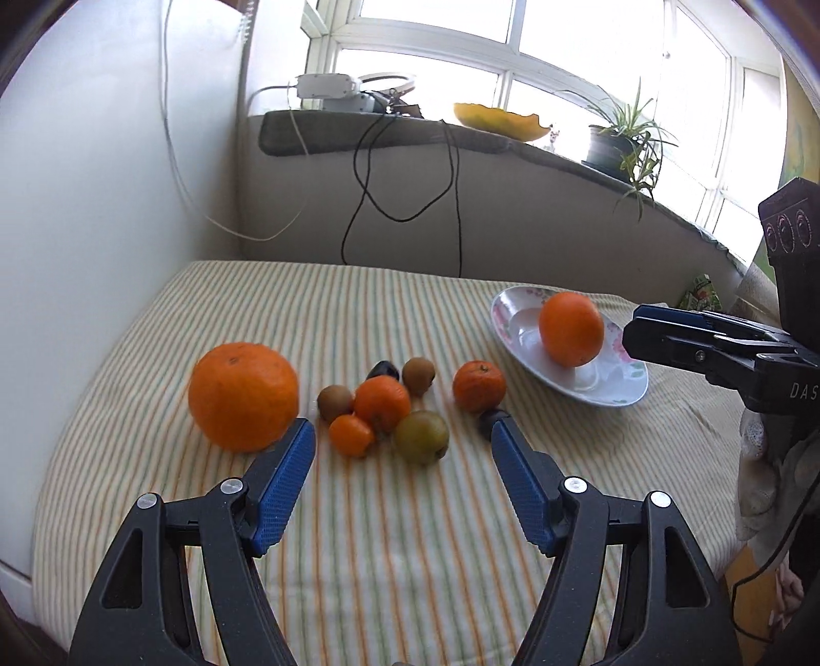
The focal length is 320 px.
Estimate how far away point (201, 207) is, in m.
0.36
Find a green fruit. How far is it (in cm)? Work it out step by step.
Position in the image: (421, 436)
Edges: (402, 457), (443, 419)
Size in the image = √((443 − 402)² + (457 − 419)²) = 56 px
True size ≈ 3.4 cm
Distance = focal length × true size ÷ size in the image = 320 × 3.4 ÷ 56 = 19.4 cm
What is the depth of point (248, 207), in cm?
48.6
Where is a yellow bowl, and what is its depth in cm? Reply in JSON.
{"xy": [499, 122], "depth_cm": 45.4}
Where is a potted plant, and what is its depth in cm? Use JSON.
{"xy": [622, 141], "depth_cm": 42.1}
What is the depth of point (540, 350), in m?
0.29
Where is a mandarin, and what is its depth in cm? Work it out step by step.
Position in the image: (478, 386)
Edges: (452, 387), (507, 387)
Size in the image = 507 − 452 = 55 px
True size ≈ 4.0 cm
Distance = focal length × true size ÷ size in the image = 320 × 4.0 ÷ 55 = 23.3 cm
